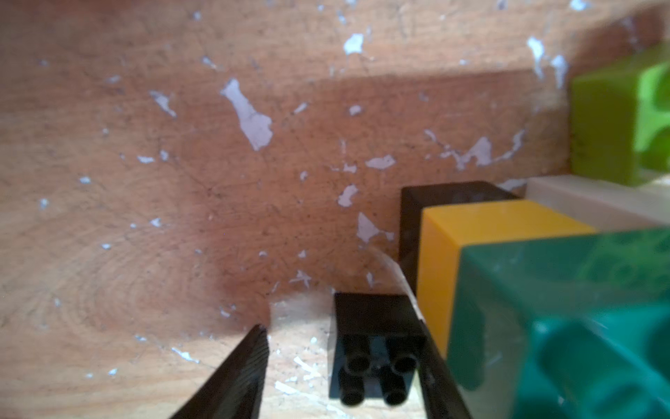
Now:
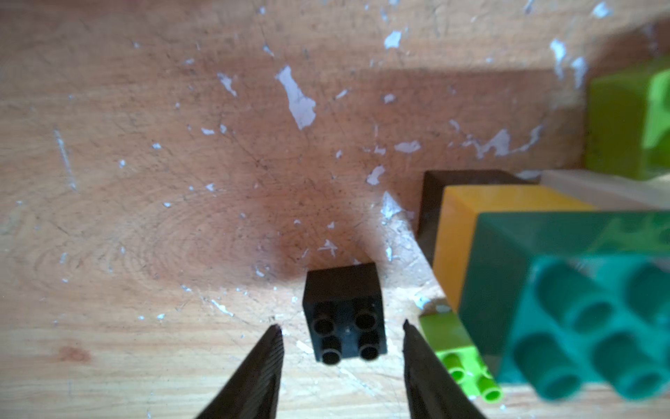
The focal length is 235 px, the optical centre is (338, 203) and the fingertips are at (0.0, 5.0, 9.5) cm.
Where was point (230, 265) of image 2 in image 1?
[189, 308]
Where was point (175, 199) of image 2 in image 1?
[115, 239]
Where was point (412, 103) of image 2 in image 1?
[381, 114]
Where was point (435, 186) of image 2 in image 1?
[413, 206]
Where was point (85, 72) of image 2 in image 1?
out of view
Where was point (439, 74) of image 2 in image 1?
[409, 80]
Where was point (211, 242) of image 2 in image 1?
[164, 284]
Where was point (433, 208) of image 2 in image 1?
[413, 227]
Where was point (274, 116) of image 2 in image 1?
[224, 136]
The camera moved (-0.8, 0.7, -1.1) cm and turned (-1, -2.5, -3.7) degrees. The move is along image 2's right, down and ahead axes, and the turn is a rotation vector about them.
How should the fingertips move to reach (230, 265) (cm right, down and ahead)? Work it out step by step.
In image 1: (189, 308)
Lens distortion: small
With the camera's turn undone = (189, 308) rotated by (1, 2.5, 3.7) degrees = (198, 291)
Parallax in x = 198 - 230 = -32 px
Pixels from centre = 198 - 338 = -140 px
Depth = (focal length * move right - pixels from centre * move ahead) / parallax = (235 * (-0.8) - (-140) * (-1.1)) / (-32) = (-188 - 154) / (-32) = -342 / (-32) = 10.7 cm
Right of the camera = (x - centre x) * depth / focal length = (230 - 338) * 10.7 / 235 = -4.9 cm
Down from the camera = (y - centre y) * depth / focal length = (265 - 203) * 10.7 / 235 = 2.8 cm
From the fingertips = (right, down, depth) - fingertips = (-4.9, 2.8, 10.7) - (0.0, 5.0, 9.5) = (-4.9, -2.2, 1.2) cm
Is that point where the fingertips would close? no
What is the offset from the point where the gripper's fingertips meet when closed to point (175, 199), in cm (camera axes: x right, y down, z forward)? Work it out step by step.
In image 1: (115, 239)
Lens distortion: small
With the camera's turn undone = (115, 239) rotated by (1, 2.5, 3.7) degrees = (132, 220)
Parallax in x = 132 - 175 = -43 px
Pixels from centre = 132 - 338 = -206 px
Depth = (focal length * move right - pixels from centre * move ahead) / parallax = (235 * (-0.8) - (-206) * (-1.1)) / (-43) = (-188 - 226.6) / (-43) = -414.6 / (-43) = 9.6 cm
Right of the camera = (x - centre x) * depth / focal length = (175 - 338) * 9.6 / 235 = -6.7 cm
Down from the camera = (y - centre y) * depth / focal length = (199 - 203) * 9.6 / 235 = -0.2 cm
From the fingertips = (right, down, depth) - fingertips = (-6.7, -0.2, 9.6) - (0.0, 5.0, 9.5) = (-6.7, -5.2, 0.1) cm
Is that point where the fingertips would close? no
